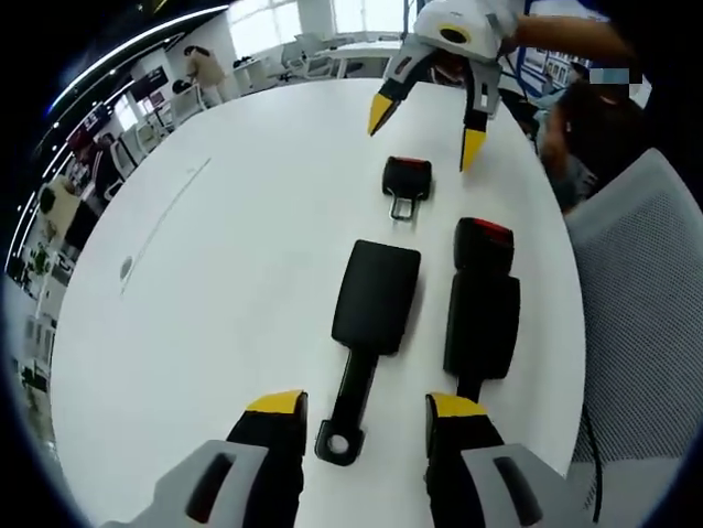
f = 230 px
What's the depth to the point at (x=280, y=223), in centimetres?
The point at (x=280, y=223) sits about 23.2 centimetres away.
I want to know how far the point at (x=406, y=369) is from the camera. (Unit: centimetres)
Approximately 15.1 centimetres.
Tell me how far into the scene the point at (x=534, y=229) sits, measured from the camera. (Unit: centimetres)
Looks like 20.0 centimetres.
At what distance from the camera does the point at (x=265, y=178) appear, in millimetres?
278 millimetres.
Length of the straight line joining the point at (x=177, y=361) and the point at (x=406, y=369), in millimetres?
About 211 millimetres.
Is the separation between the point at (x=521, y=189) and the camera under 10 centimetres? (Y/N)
N.
